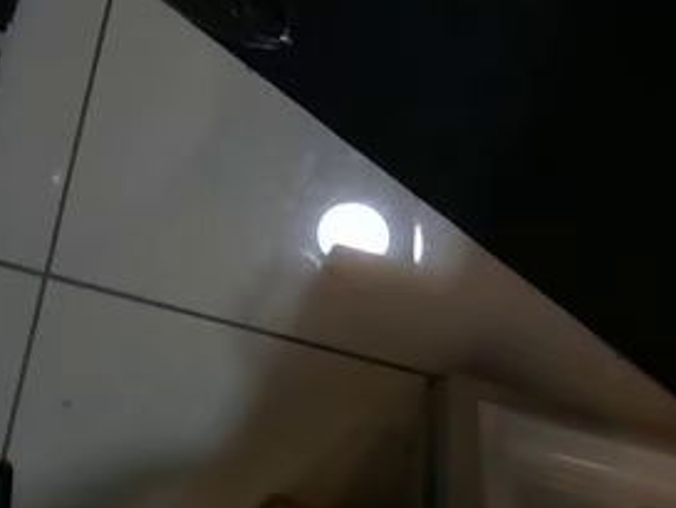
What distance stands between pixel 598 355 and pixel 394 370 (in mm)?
152

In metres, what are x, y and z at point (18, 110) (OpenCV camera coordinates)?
(-0.213, -0.099, 0.694)

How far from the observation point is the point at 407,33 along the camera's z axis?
65.8 centimetres

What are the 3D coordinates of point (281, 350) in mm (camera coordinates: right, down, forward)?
(-39, 69, 739)

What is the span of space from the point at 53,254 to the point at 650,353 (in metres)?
0.437

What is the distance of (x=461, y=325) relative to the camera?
0.722 m

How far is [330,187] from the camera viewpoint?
699 millimetres

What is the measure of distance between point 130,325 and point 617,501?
0.364m

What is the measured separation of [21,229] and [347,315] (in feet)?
0.770

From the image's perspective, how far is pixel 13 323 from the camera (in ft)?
2.437

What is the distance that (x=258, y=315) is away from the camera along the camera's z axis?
2.401 feet

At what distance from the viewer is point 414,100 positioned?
26.48 inches

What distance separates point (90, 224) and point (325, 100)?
187 mm

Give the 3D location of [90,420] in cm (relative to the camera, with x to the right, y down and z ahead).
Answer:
(-17.6, 11.9, 76.4)

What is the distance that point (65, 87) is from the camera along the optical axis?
0.688m

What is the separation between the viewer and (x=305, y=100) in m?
0.679

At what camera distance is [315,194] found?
70.2cm

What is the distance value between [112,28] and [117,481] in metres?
0.336
